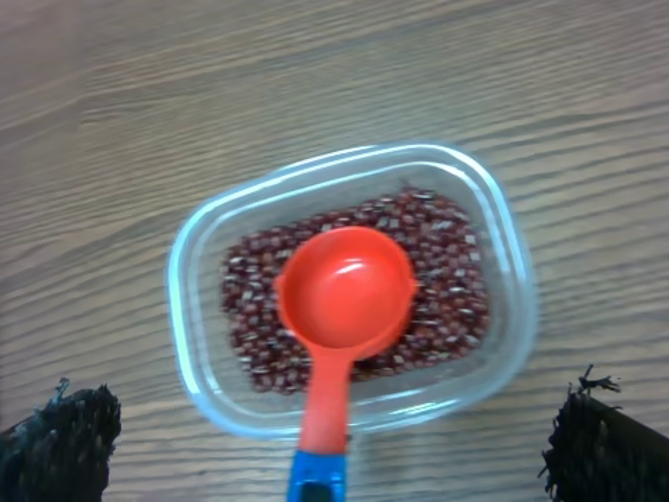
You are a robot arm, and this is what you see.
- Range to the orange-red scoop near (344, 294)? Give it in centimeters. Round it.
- Somewhere near 24 centimeters.
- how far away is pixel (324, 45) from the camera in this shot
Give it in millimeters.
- Around 297 millimeters.
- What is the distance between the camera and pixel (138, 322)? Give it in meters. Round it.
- About 0.29 meters from the camera.
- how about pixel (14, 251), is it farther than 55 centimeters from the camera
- No.
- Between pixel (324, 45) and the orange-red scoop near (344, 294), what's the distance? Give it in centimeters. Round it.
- Close to 17 centimeters.
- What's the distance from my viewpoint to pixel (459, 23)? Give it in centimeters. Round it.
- Approximately 28 centimeters.
